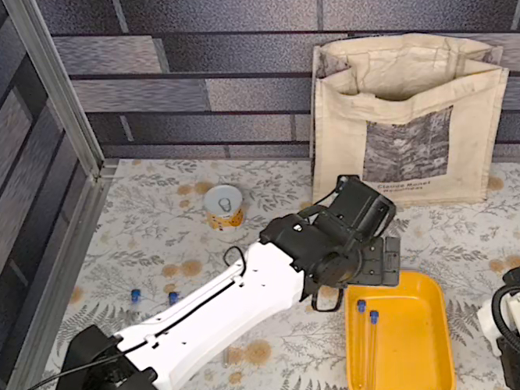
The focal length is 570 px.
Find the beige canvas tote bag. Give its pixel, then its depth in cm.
(405, 119), 95.0 cm
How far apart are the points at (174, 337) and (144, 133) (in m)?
0.83
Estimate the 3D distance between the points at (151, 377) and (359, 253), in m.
0.33
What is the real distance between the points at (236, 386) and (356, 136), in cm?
47.4
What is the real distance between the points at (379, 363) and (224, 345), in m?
0.47
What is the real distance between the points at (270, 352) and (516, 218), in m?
0.56
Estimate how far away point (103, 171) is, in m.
1.25
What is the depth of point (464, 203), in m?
1.17
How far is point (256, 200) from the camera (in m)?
1.17
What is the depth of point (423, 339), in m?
0.96
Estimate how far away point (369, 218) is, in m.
0.65
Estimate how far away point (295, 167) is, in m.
1.23
